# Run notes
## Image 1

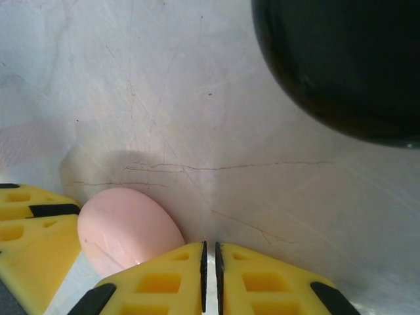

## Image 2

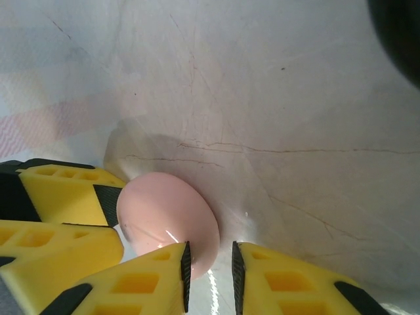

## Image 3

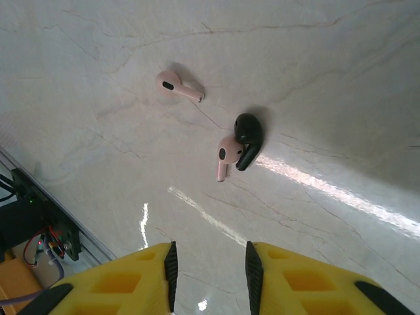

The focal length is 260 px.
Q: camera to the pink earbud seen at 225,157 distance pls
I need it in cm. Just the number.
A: 13.4
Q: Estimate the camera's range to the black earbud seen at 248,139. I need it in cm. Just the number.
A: 12.9
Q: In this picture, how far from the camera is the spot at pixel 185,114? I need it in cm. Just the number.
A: 16.2
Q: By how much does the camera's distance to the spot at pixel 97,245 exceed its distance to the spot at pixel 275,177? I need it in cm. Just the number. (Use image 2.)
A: 2.4
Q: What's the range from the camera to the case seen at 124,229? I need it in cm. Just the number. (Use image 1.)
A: 8.6
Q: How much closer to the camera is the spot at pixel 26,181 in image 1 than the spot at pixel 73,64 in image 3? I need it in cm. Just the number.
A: 6.1
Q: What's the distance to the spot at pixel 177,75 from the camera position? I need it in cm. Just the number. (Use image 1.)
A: 7.3
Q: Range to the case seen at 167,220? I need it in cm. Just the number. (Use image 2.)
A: 9.4
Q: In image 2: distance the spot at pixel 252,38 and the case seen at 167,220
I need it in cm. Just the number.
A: 6.5
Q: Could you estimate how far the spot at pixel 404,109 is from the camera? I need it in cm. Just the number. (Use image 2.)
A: 5.0
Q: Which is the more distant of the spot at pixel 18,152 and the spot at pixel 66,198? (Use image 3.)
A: spot at pixel 18,152
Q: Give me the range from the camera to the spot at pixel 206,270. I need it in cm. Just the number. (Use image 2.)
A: 10.4
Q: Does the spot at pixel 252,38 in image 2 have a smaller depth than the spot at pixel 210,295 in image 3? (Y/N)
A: Y.
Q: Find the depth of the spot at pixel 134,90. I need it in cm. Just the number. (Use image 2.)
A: 10.7
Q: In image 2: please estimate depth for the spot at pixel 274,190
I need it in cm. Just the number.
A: 8.0
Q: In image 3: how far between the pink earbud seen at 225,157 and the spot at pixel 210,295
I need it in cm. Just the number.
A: 13.4
